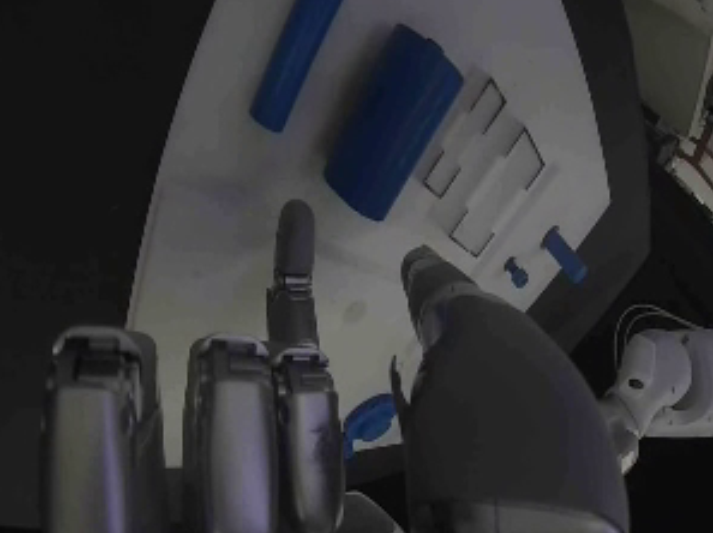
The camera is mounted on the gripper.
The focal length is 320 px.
the cylinder max extent ... 5.9 centimeters
the cylinder width (real) ... 3.0 centimeters
depth reading for the cylinder ... 10.9 centimeters
